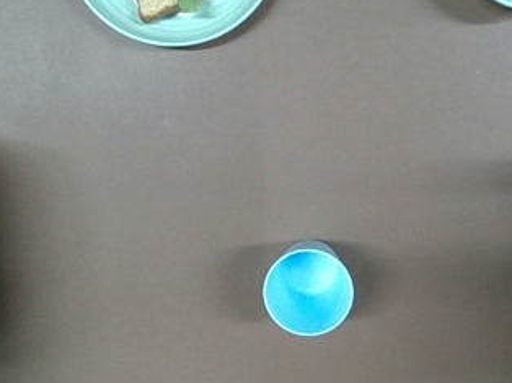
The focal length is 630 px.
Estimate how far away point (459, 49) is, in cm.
58.7
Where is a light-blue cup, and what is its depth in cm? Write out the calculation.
Location: (307, 287)
Endpoints: (271, 317), (343, 266)
Size in pixels = sqrt((343 - 271)^2 + (317 - 266)^2) = 88 px
Actual size ≈ 8.6 cm
Depth = focal length * actual size / size in pixels = 630 * 8.6 / 88 = 61.6 cm
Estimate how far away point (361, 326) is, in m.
0.630
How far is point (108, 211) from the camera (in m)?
0.617
